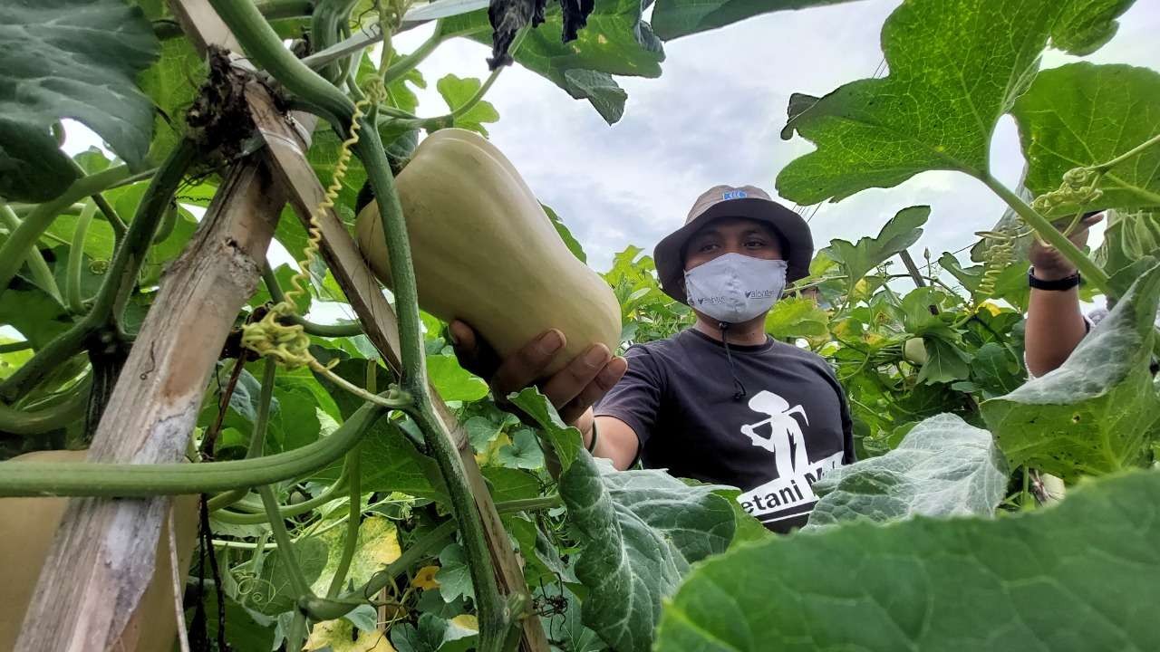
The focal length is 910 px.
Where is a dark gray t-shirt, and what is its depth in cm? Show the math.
Pixel: (741, 426)
Edges: (621, 379), (853, 461)
Apparent span = √((853 - 621)² + (461 - 379)²) = 246 px
Physical span ≈ 41.8 cm
Distance = focal length · physical span / apparent span = 910 · 41.8 / 246 = 154.6 cm
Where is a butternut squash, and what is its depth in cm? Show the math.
Pixel: (489, 252)
Edges: (401, 173), (615, 349)
Apparent span = √((615 - 401)² + (349 - 173)²) = 277 px
Physical span ≈ 23.7 cm
Distance = focal length · physical span / apparent span = 910 · 23.7 / 277 = 77.9 cm
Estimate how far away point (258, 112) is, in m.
0.608
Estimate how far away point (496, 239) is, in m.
0.771
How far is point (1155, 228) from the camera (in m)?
0.790
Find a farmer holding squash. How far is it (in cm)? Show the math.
Pixel: (707, 367)
Edges: (449, 329), (842, 391)
Apparent span = √((842 - 449)² + (391 - 329)²) = 398 px
Physical span ≈ 69.1 cm
Distance = focal length · physical span / apparent span = 910 · 69.1 / 398 = 158.0 cm
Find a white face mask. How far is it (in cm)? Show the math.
Pixel: (734, 287)
Edges: (686, 292), (784, 281)
Apparent span = √((784 - 686)² + (292 - 281)²) = 99 px
Physical span ≈ 17.8 cm
Distance = focal length · physical span / apparent span = 910 · 17.8 / 99 = 163.6 cm
